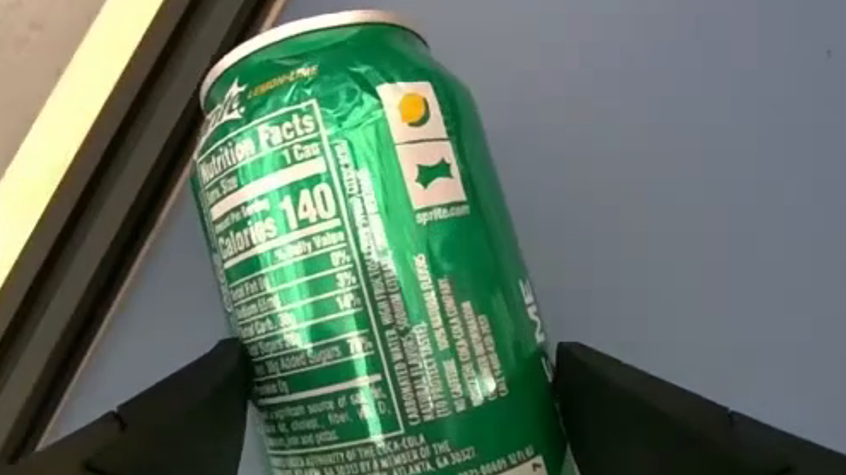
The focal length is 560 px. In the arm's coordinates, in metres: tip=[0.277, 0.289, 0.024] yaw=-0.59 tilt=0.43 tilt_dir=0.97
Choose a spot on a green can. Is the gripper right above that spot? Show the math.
Green can: at (368, 257)
Spot straight below the gripper: (404, 369)
Offset right in the image ≈ -0.008 m
Offset up in the image ≈ 0.020 m
Image right, in the arm's axes = (cos(yaw), sin(yaw)) = (cos(-0.59), sin(-0.59)) = (0.831, -0.556)
Image up, in the arm's axes = (-sin(yaw), cos(yaw)) = (0.556, 0.831)
Move = offset right * image right + offset up * image up = -0.008 * (0.831, -0.556) + 0.020 * (0.556, 0.831) = (0.004, 0.021) m
Target = tip + move = (0.277, 0.289) + (0.004, 0.021) = (0.281, 0.310) m
Length of the move = sqrt(0.004^2 + 0.021^2) = 0.021 m
Lined up (within 0.02 m)? 0.021 >= 0.02, so no
